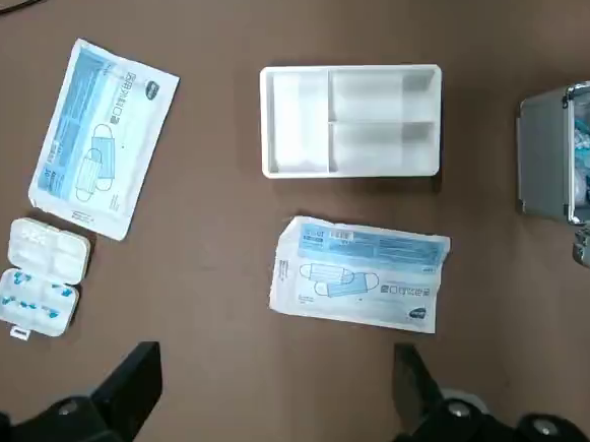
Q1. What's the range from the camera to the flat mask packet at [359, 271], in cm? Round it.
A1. 56cm

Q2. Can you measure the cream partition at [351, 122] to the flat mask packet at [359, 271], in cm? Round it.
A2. 21cm

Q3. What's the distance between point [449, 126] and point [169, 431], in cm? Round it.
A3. 62cm

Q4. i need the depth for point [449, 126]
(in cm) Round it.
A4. 55cm

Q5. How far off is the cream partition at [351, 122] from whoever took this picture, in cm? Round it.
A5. 54cm

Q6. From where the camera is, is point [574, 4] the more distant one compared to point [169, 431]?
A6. No

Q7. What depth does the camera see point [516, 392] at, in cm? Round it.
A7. 59cm

